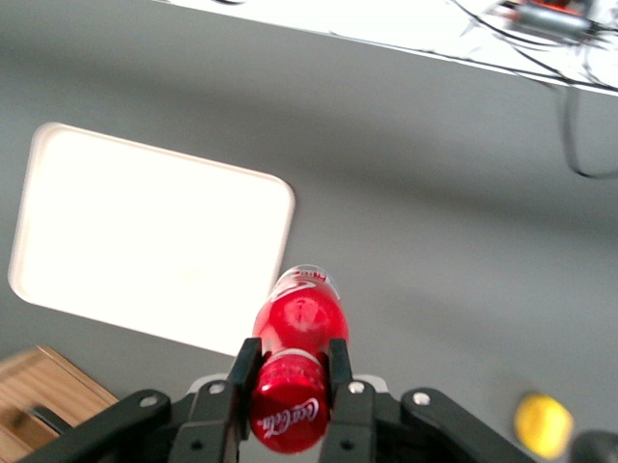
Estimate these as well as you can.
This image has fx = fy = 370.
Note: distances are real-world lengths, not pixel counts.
**Question:** Length of the straight line joining pixel (132,374) and pixel (540,443)? Roughly is fine. Write numbers in words.
**Answer:** twenty-three inches

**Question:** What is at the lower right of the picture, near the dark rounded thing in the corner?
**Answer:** A small yellow rounded object

**Question:** distance camera pixel (132,374)
Roughly is fine. Write numbers in words.
**Answer:** twenty-one inches

**Question:** What distance separates pixel (130,239) from the camera? Roughly is fine. Write numbers in words.
**Answer:** twenty-one inches

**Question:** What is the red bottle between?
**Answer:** Your black gripper fingers

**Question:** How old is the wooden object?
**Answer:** Can't tell from the photo

